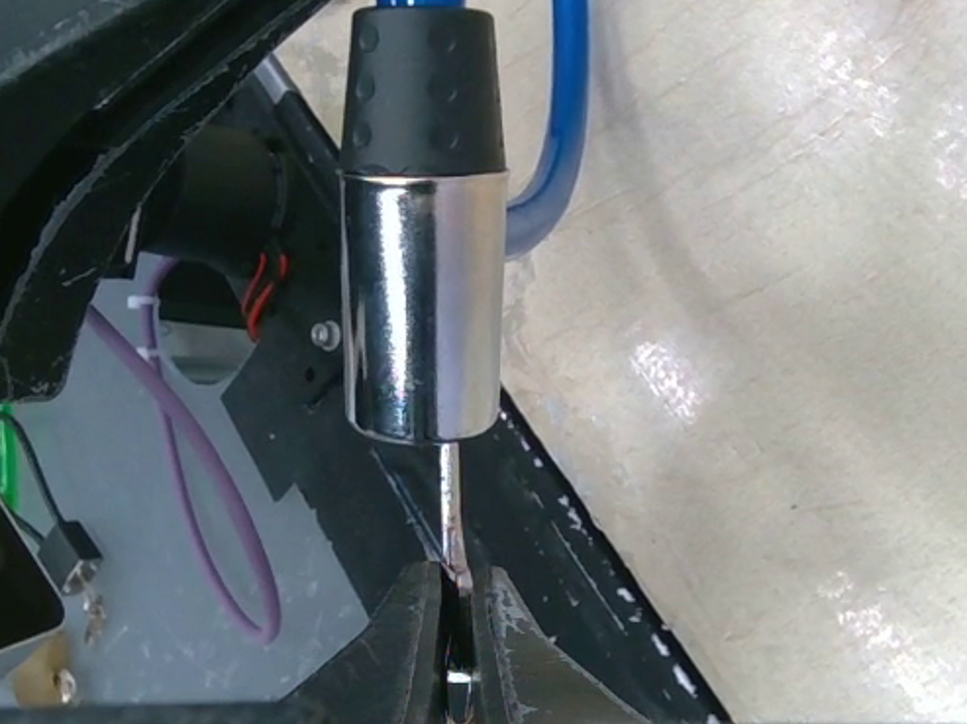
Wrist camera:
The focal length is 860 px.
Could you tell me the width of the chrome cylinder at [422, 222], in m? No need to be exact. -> 0.02
